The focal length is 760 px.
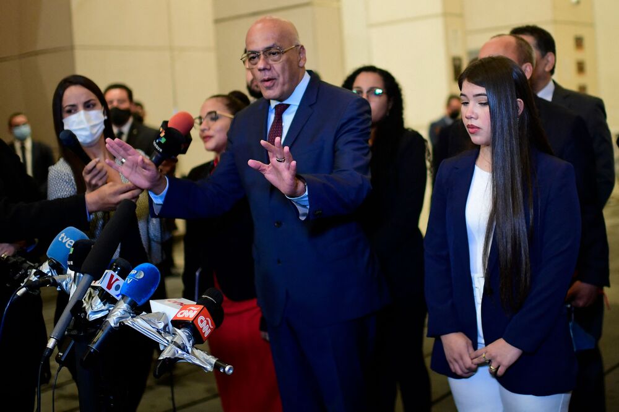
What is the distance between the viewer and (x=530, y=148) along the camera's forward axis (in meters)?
2.60

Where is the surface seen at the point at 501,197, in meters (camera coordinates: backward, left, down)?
(-2.53, -0.64, -0.03)

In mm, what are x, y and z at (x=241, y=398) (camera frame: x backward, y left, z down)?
(-3828, 341, 970)

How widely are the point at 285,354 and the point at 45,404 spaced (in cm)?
213

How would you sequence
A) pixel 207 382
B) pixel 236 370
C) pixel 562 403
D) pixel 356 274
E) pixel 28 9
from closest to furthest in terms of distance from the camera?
pixel 562 403 → pixel 356 274 → pixel 236 370 → pixel 207 382 → pixel 28 9

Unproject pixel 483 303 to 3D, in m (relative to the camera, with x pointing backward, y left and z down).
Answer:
(-2.60, -0.59, 0.33)

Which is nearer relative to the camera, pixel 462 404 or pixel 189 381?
pixel 462 404

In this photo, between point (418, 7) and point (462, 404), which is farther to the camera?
point (418, 7)

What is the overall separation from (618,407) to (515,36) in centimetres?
213

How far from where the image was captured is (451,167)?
8.96 ft

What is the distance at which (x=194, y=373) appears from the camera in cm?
533

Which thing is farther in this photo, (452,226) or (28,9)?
(28,9)

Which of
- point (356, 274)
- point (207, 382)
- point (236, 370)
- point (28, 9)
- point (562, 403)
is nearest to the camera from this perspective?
point (562, 403)

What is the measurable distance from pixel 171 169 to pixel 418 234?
4.25ft

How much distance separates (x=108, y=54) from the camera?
9312mm

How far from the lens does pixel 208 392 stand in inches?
194

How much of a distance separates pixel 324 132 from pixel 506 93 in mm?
718

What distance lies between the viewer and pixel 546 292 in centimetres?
249

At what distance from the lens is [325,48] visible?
833 cm

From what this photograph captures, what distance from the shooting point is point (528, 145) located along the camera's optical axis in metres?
2.57

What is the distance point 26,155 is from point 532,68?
21.2ft

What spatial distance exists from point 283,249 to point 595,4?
1338 centimetres

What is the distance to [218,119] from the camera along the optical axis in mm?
4082
